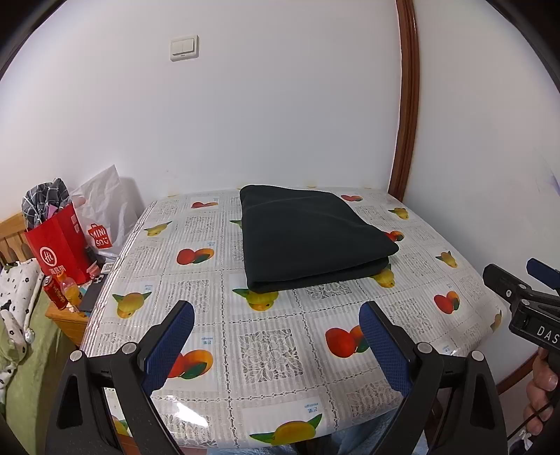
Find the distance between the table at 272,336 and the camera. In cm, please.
Around 28.6 cm.
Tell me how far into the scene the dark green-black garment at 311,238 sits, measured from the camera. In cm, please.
Maybe 40.0 cm.
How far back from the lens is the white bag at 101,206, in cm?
51.3 cm.
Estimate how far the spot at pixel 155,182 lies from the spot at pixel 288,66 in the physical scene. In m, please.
The distance is about 0.586 m.
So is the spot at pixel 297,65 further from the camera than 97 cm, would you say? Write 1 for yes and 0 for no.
0
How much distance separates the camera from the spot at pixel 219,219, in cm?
It's about 55.6 cm away.
